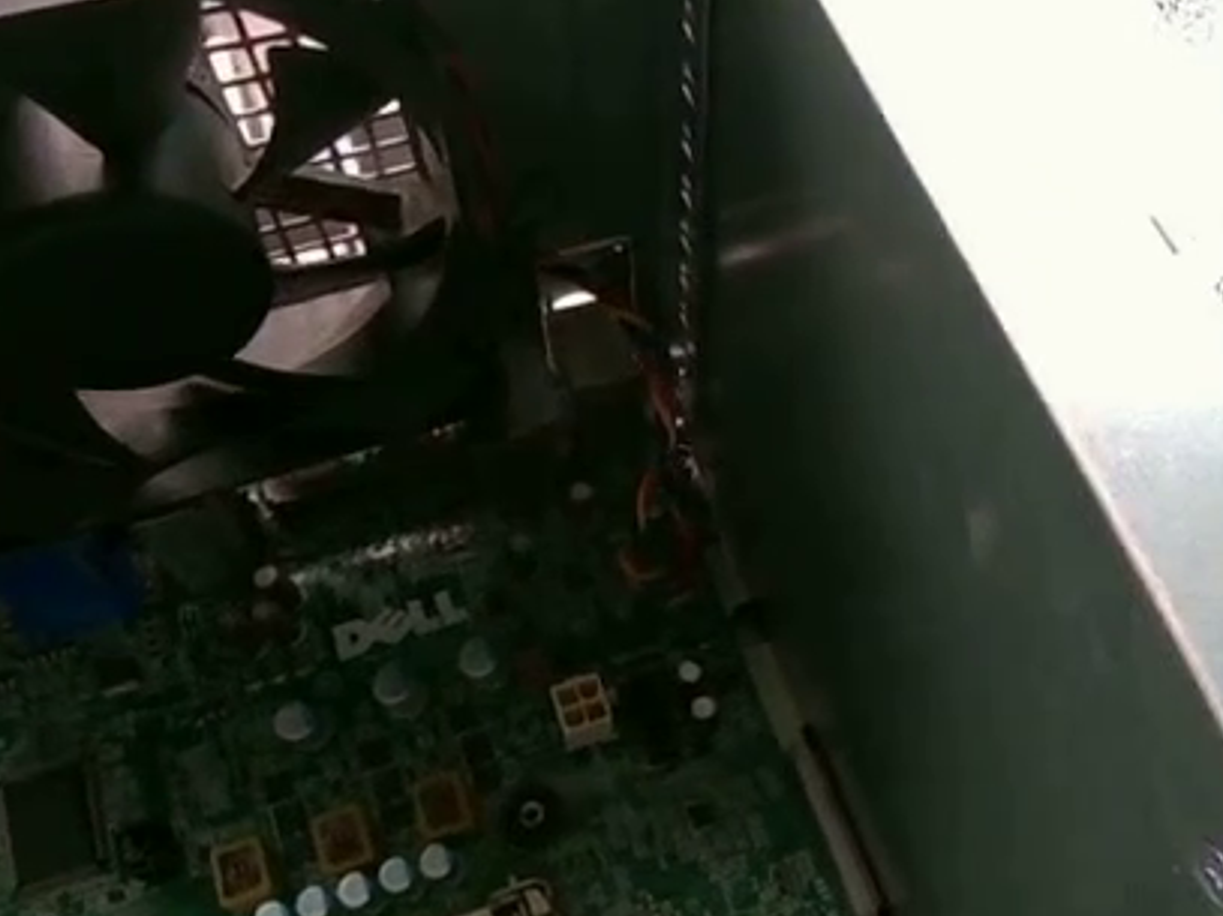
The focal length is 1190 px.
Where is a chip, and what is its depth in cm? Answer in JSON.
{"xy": [49, 809], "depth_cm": 21.8}
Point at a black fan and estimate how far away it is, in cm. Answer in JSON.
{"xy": [76, 343], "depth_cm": 15.6}
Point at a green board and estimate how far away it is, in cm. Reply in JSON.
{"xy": [683, 863], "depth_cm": 22.6}
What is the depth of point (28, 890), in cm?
21.3
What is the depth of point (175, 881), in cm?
21.7
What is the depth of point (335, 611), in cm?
24.0
